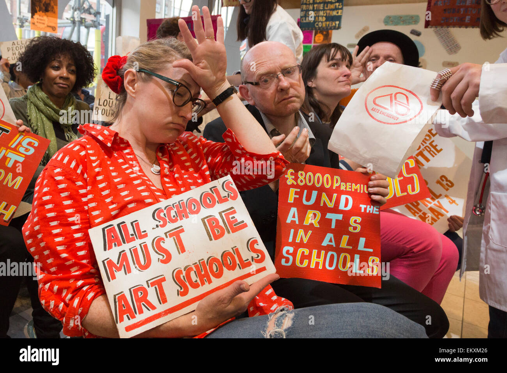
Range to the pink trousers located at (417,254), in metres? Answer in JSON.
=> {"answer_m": 1.512}
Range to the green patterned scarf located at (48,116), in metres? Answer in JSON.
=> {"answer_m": 1.960}
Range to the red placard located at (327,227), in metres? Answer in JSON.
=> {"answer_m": 1.224}
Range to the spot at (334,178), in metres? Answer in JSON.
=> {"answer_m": 1.251}
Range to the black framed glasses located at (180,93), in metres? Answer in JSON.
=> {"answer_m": 1.097}
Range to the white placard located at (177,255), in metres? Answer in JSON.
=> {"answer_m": 0.991}
